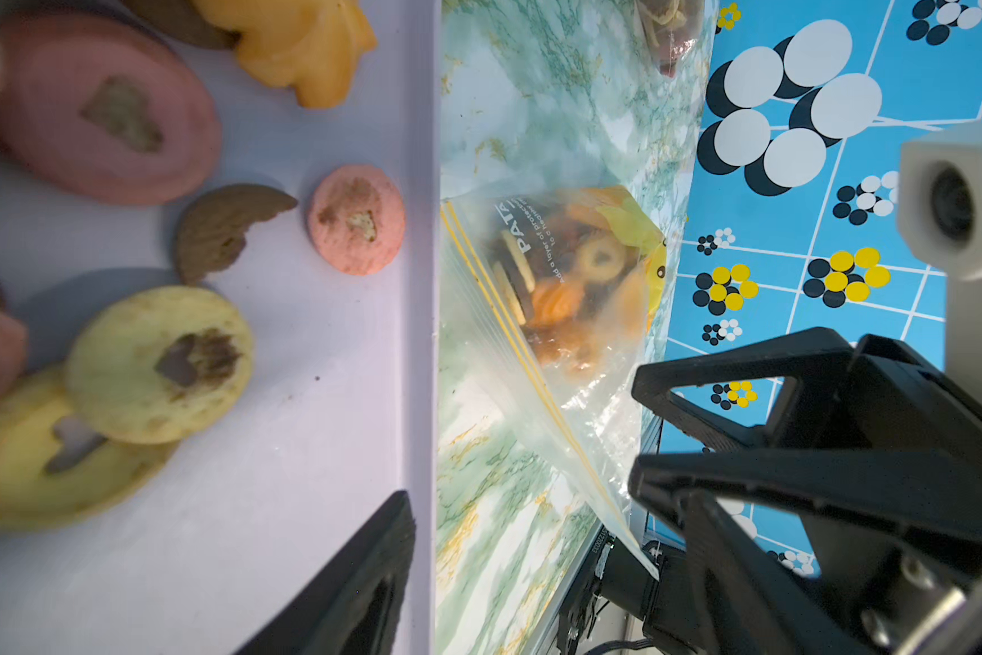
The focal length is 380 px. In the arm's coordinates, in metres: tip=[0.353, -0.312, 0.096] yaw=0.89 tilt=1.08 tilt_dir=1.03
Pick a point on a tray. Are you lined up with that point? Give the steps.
Tray: at (177, 571)
Spot straight below the gripper: (342, 415)
Error right in the image ~ -0.048 m
Error up in the image ~ -0.014 m
Image right, in the arm's axes = (cos(yaw), sin(yaw)) = (cos(0.89), sin(0.89)) = (0.629, 0.777)
Image up, in the arm's axes = (-sin(yaw), cos(yaw)) = (-0.777, 0.629)
Move = error right * image right + error up * image up = -0.048 * (0.629, 0.777) + (-0.014) * (-0.777, 0.629) = (-0.019, -0.046) m
New position = tip + move = (0.353, -0.312) + (-0.019, -0.046) = (0.334, -0.358) m
Length of the move = sqrt((-0.019)**2 + (-0.046)**2) = 0.050 m
Lined up (within 0.02 m)? 0.050 >= 0.02, so no
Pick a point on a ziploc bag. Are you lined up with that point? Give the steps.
Ziploc bag: at (552, 261)
Spot straight below the gripper: (342, 415)
Error right in the image ~ 0.111 m
Error up in the image ~ 0.028 m
Image right, in the arm's axes = (cos(yaw), sin(yaw)) = (cos(0.89), sin(0.89)) = (0.629, 0.777)
Image up, in the arm's axes = (-sin(yaw), cos(yaw)) = (-0.777, 0.629)
Move = error right * image right + error up * image up = 0.111 * (0.629, 0.777) + 0.028 * (-0.777, 0.629) = (0.048, 0.104) m
New position = tip + move = (0.353, -0.312) + (0.048, 0.104) = (0.401, -0.208) m
Length of the move = sqrt(0.048**2 + 0.104**2) = 0.115 m
Lined up (within 0.02 m)? 0.115 >= 0.02, so no
